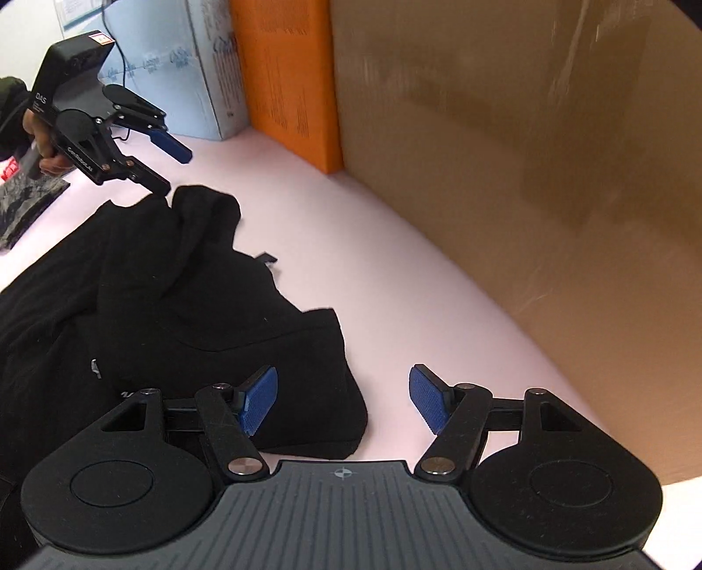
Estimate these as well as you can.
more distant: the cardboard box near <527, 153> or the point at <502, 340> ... the point at <502, 340>
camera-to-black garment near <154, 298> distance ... 9.8 inches
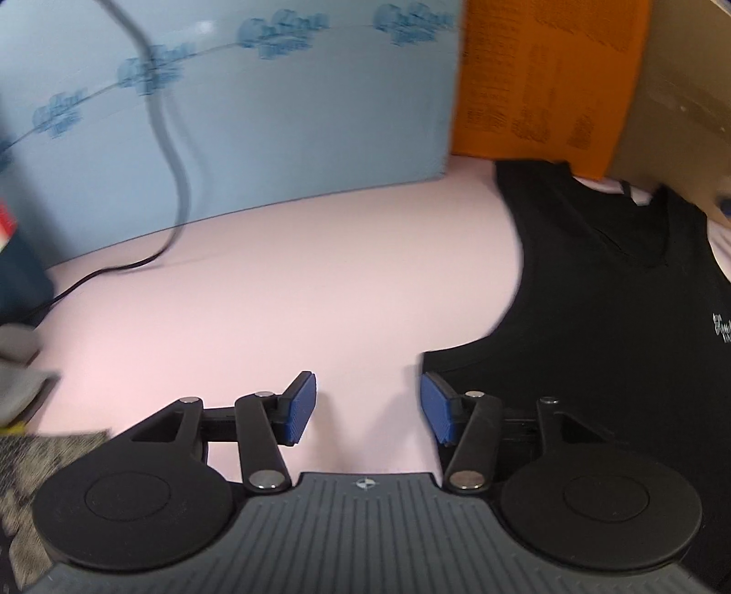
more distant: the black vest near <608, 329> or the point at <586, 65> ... the point at <586, 65>
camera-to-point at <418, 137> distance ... 10.3 inches
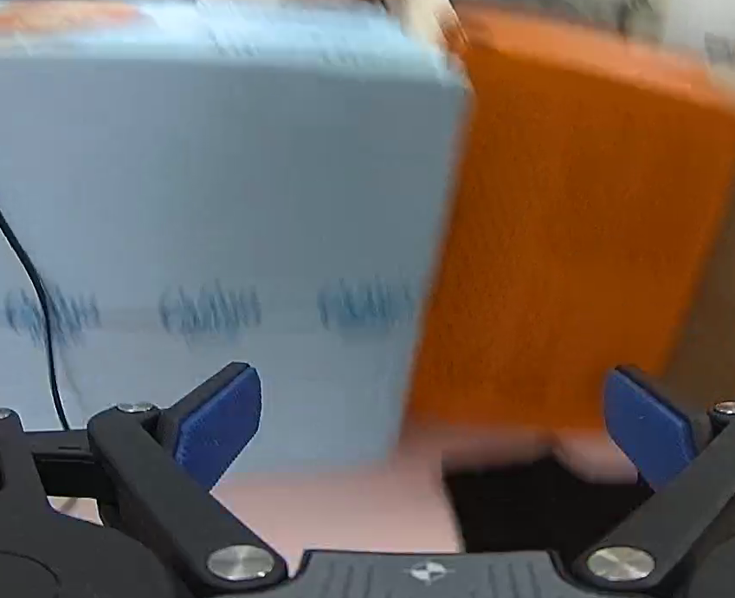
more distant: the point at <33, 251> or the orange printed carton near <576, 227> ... the orange printed carton near <576, 227>
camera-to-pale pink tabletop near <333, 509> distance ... 16.6 inches
